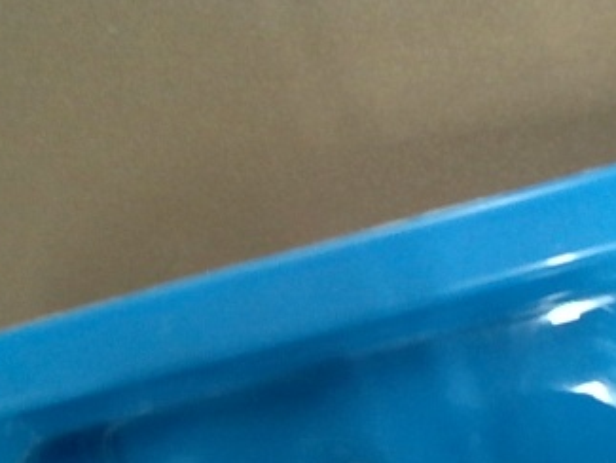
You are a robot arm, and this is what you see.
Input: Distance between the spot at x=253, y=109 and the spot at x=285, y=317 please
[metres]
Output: 0.051 m
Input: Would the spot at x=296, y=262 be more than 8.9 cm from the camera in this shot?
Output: Yes
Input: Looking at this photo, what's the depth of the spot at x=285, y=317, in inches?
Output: 4.6 in
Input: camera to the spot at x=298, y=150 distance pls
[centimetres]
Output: 15.0 cm
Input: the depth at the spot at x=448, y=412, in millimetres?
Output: 144 mm
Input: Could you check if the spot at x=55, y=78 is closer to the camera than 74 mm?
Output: No
